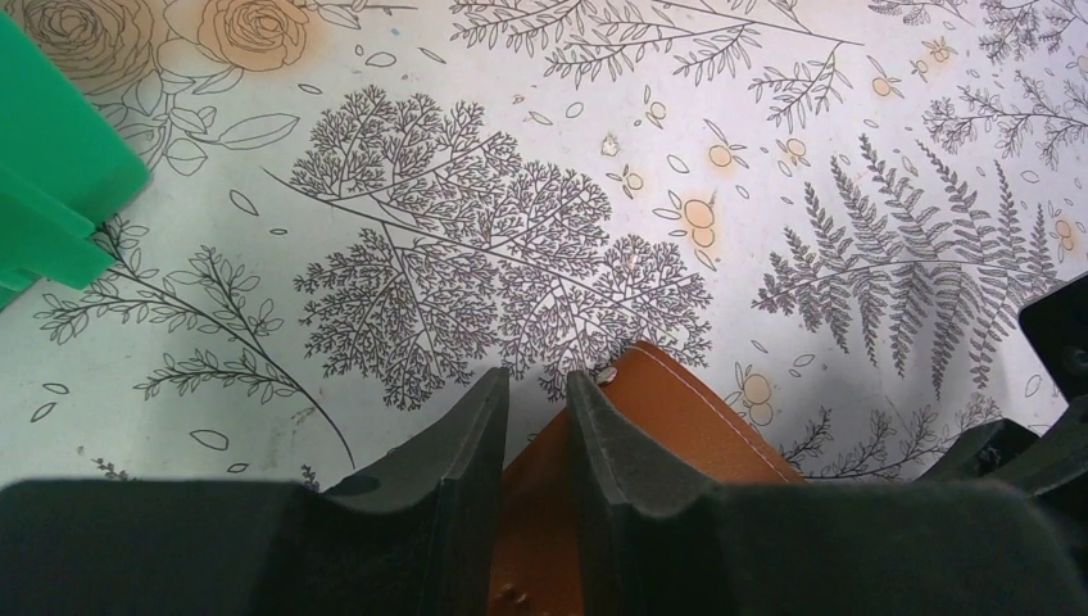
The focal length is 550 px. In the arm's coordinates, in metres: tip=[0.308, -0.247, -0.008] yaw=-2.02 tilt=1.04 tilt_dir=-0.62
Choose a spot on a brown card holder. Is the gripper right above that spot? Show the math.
Brown card holder: at (670, 404)
Going straight down, the gripper lands at: (532, 383)
Offset right in the image ≈ 0.038 m
Offset up in the image ≈ -0.006 m
Image right, in the arm's axes = (cos(yaw), sin(yaw)) = (cos(-2.02), sin(-2.02)) = (-0.434, -0.901)
Image up, in the arm's axes = (-sin(yaw), cos(yaw)) = (0.901, -0.434)
Move = offset right * image right + offset up * image up = 0.038 * (-0.434, -0.901) + (-0.006) * (0.901, -0.434) = (-0.022, -0.032) m
Goal = tip + move = (0.308, -0.247) + (-0.022, -0.032) = (0.286, -0.279) m
Distance to move = sqrt((-0.022)^2 + (-0.032)^2) = 0.039 m
Lined up (within 0.02 m)? 0.039 >= 0.02, so no
